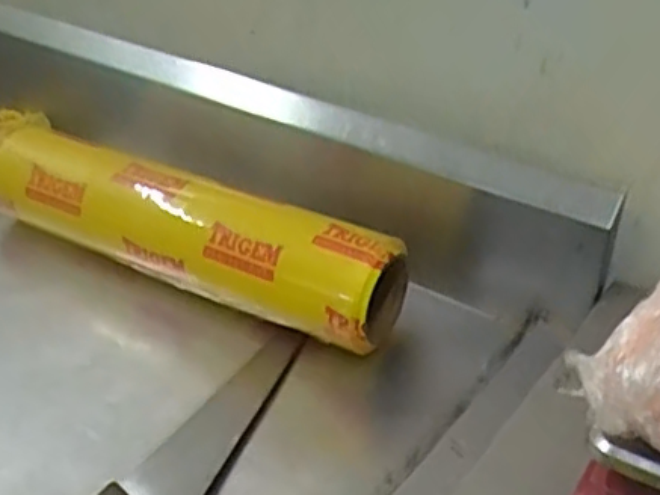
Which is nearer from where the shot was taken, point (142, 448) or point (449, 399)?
point (142, 448)

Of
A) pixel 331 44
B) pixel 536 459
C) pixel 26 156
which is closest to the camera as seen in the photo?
pixel 536 459

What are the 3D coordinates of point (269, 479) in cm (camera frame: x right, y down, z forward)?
(-4.4, 16.9, 62.0)

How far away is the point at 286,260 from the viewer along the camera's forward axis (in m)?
0.735

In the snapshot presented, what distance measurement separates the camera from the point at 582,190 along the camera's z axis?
2.357ft

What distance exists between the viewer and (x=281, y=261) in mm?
739

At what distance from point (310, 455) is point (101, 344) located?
9.11 inches

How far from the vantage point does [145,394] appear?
2.367 ft

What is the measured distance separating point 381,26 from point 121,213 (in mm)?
439

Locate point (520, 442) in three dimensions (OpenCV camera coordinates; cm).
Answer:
(13.0, 13.3, 57.9)

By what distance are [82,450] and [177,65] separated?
0.513 meters

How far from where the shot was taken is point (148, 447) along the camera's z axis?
644mm

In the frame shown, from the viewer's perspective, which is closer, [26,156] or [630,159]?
[630,159]

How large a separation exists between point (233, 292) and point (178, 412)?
14.5 centimetres

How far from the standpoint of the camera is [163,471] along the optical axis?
619mm

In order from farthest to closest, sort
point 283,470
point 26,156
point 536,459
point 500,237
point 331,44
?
point 331,44, point 26,156, point 500,237, point 283,470, point 536,459

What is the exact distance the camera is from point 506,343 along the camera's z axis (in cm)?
77.6

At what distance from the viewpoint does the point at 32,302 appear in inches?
31.56

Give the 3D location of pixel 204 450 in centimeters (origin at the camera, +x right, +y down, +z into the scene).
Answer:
(-9.5, 15.4, 64.3)

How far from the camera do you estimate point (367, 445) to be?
26.25 inches

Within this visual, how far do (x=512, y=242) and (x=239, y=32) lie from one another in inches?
15.53

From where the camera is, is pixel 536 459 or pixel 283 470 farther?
pixel 283 470

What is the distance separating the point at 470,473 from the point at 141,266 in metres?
0.396
